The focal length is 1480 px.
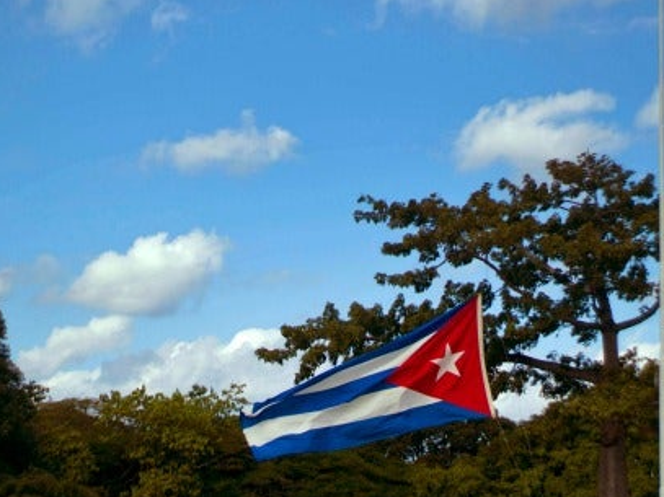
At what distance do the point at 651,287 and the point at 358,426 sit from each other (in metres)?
16.5

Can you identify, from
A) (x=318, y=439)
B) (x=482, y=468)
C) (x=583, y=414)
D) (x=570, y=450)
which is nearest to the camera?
(x=318, y=439)

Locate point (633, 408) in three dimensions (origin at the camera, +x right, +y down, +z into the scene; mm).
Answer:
(8198, 4345, 39918)

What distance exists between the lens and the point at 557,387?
147 ft

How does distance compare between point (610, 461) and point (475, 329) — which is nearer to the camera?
point (475, 329)

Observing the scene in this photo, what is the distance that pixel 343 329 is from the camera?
43229mm

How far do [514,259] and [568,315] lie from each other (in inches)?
87.5

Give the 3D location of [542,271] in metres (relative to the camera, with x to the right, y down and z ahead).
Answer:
(6.06, 0.66, 42.51)

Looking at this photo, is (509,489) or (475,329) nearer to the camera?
(475,329)

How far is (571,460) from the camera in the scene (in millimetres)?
75513

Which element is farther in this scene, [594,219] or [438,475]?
[438,475]

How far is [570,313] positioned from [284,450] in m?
16.6

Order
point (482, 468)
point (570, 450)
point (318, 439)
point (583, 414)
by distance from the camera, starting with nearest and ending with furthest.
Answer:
point (318, 439) < point (583, 414) < point (482, 468) < point (570, 450)

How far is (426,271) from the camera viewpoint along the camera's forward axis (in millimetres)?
44063

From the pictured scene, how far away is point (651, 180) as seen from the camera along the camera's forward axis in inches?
1716

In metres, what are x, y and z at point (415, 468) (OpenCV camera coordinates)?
(4.43, 11.73, 78.74)

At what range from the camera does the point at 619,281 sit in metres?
42.0

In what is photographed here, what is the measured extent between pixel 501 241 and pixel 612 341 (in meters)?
4.62

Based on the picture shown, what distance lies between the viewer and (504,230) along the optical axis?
41.6 m

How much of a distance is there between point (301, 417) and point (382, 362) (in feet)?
6.38

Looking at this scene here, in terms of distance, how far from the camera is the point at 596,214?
4342cm

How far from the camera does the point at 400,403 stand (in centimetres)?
2856

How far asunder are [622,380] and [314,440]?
51.3 ft
